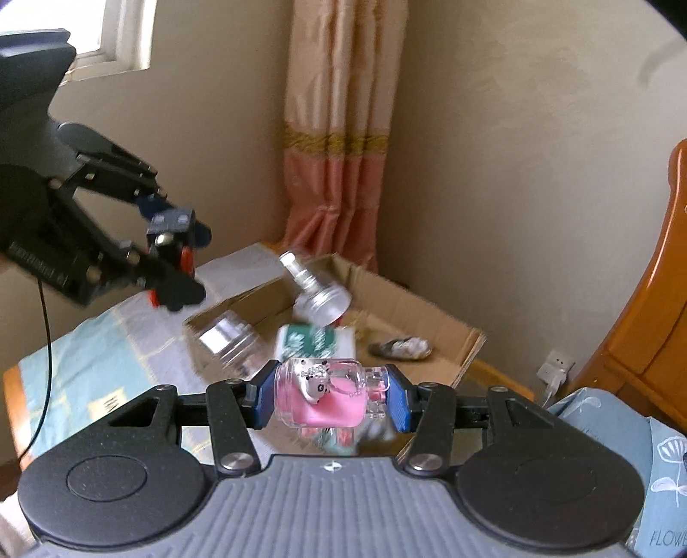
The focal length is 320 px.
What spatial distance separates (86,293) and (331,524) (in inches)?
5.04

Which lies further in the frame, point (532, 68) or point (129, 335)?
point (532, 68)

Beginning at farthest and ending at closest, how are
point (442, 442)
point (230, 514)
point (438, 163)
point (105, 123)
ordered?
point (438, 163) → point (105, 123) → point (442, 442) → point (230, 514)

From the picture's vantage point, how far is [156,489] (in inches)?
1.70

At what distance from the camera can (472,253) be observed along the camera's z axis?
0.84 metres

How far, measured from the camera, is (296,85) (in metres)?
0.59

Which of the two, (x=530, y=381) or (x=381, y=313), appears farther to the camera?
(x=530, y=381)

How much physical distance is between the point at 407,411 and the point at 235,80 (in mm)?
718

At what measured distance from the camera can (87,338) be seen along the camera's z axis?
360 millimetres

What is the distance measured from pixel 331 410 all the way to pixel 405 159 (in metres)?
0.90

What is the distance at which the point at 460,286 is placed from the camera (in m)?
0.91

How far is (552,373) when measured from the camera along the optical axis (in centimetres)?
74.3

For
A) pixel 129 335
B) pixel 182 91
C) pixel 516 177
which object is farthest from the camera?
pixel 516 177

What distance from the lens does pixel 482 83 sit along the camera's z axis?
2.038 ft

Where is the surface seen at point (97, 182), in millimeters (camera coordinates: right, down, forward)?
(-144, -69, 150)

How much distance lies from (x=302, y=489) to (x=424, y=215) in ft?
3.09

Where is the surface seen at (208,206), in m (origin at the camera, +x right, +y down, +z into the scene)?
(-0.288, -0.204, 0.689)

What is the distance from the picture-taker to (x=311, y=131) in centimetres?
62.6

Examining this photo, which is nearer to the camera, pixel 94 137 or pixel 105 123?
pixel 94 137

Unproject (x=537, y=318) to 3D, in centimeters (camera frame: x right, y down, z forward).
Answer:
(57.4, 6.7, 76.3)

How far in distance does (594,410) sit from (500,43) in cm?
87.8

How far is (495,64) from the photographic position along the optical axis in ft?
1.87

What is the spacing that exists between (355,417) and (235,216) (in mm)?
730
